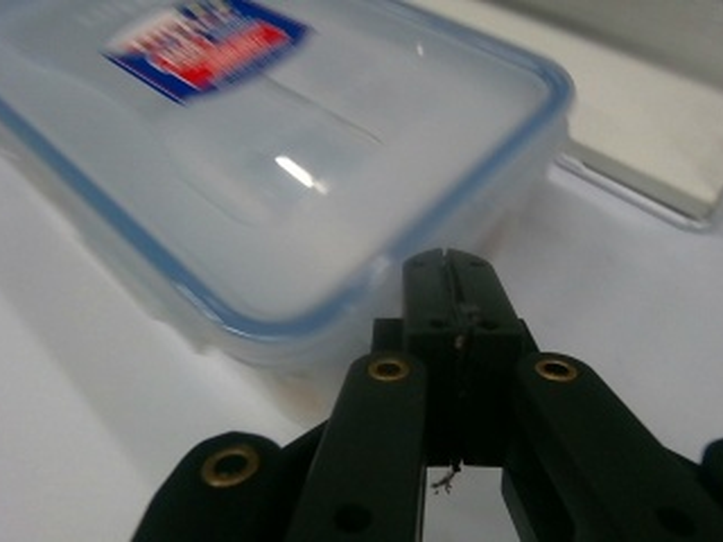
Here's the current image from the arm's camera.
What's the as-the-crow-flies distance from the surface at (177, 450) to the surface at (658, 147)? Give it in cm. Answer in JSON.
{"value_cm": 21.1}
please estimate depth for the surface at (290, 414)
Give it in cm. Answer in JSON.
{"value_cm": 14.8}
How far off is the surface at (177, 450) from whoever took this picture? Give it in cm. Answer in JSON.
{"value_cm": 15.0}
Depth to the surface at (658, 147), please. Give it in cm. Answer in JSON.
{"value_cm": 19.5}
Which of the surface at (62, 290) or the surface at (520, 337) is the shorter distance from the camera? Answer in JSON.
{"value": "surface at (520, 337)"}
